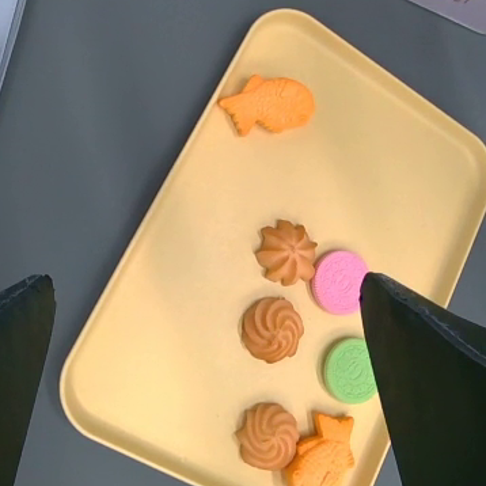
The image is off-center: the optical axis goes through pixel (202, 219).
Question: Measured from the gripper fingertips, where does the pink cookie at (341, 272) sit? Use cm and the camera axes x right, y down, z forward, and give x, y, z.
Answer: (9.4, 1.7, 21.1)

